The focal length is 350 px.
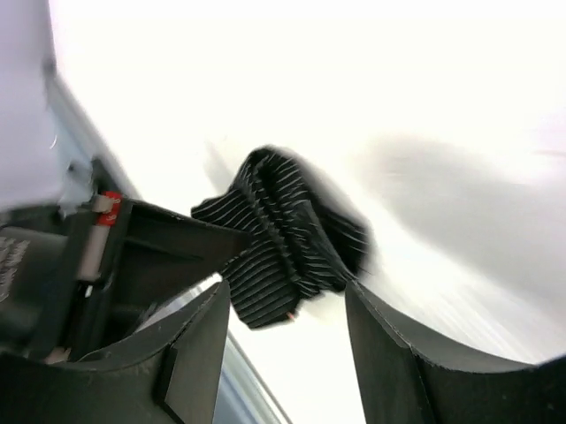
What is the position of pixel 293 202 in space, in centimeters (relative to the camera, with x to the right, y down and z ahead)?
(0.2, -0.9, 21.9)

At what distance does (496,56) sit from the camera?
0.431 ft

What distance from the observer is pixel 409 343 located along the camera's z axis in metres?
0.079

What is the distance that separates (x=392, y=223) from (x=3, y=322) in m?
0.195

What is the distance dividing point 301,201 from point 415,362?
14.9cm

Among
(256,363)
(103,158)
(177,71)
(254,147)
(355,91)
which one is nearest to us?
(355,91)

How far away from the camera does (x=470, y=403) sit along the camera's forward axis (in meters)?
0.052

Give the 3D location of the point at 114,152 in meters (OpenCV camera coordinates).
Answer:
(-0.219, -0.082, 0.432)

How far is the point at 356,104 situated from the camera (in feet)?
0.587

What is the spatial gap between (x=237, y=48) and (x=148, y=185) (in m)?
0.220

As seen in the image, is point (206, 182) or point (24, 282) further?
point (206, 182)

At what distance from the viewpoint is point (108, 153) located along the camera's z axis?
44.7 cm

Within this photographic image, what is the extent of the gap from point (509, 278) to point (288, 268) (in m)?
0.126

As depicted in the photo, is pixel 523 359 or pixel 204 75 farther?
pixel 204 75

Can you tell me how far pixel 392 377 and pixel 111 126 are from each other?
432 millimetres

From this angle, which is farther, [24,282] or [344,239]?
[344,239]

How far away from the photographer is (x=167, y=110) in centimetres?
31.2

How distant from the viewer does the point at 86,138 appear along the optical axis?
19.38 inches

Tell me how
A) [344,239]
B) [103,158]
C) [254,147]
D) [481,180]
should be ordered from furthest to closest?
[103,158]
[254,147]
[344,239]
[481,180]

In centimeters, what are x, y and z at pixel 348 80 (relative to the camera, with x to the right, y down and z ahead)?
(3.0, -7.0, 17.8)

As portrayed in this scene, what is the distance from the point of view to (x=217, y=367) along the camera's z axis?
0.395ft

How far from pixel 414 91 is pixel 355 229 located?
0.081 m

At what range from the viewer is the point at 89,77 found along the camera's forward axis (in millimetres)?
416
